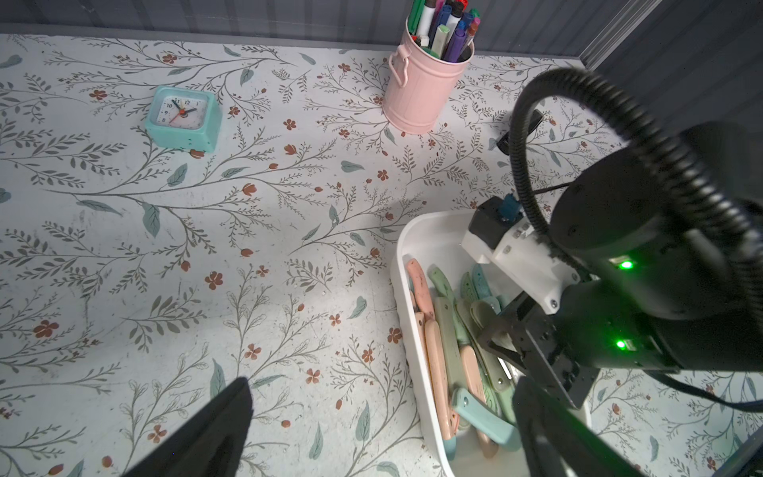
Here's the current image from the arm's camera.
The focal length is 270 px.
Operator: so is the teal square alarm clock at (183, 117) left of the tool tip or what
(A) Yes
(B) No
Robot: (A)
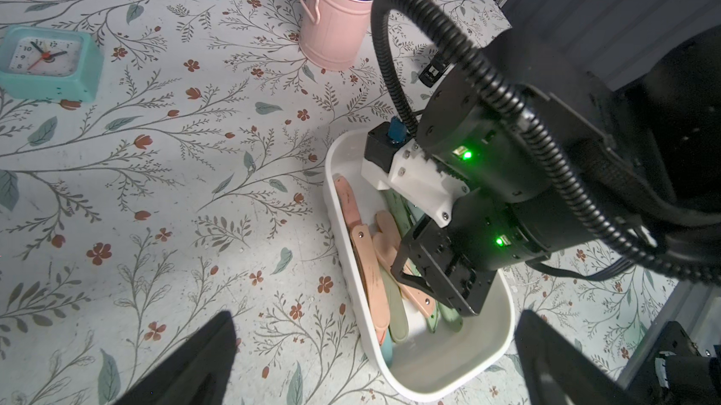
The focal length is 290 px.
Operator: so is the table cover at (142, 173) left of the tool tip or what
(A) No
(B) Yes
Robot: (B)
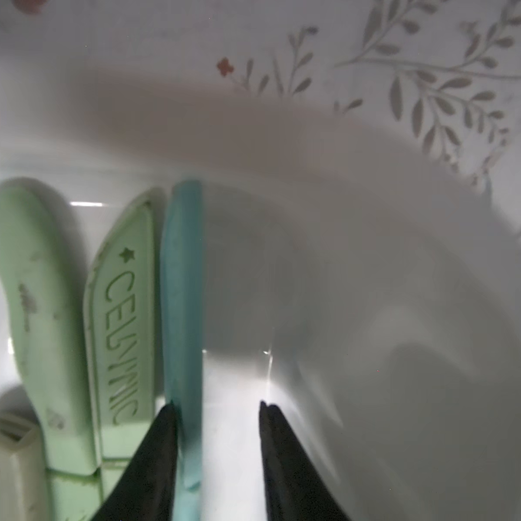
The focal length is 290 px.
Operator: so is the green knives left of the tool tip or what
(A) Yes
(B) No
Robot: (A)
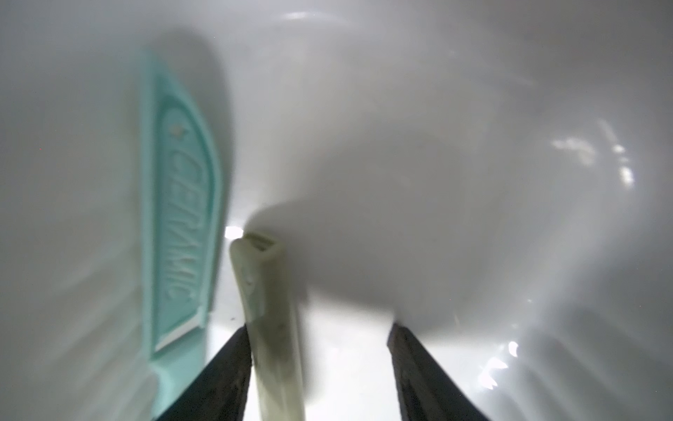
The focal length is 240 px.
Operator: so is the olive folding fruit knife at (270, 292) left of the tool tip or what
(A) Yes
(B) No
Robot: (A)
